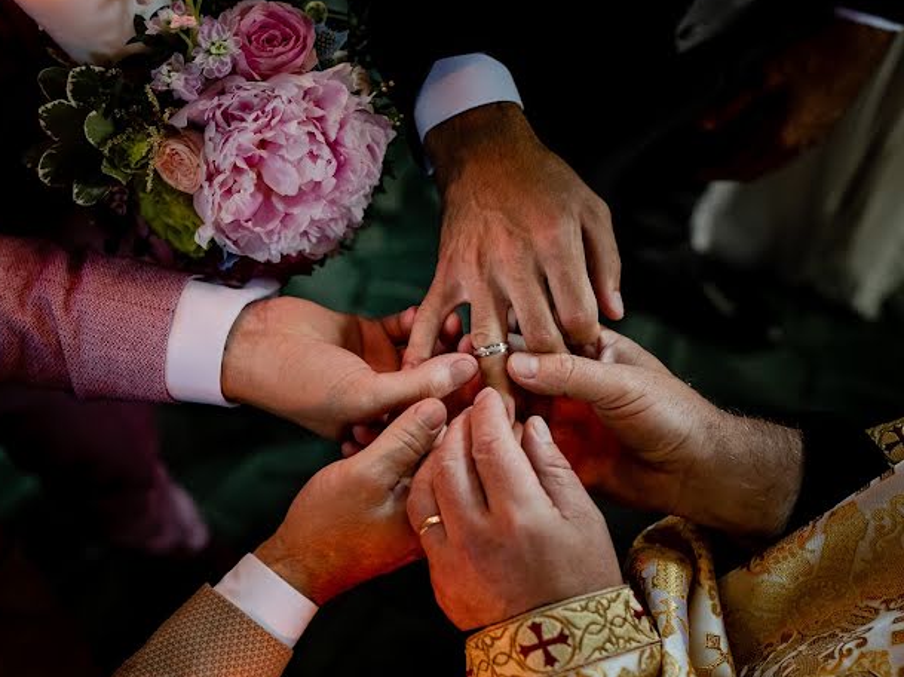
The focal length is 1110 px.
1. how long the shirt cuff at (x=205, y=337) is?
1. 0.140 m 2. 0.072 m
2
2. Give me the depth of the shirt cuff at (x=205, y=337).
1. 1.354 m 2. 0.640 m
2
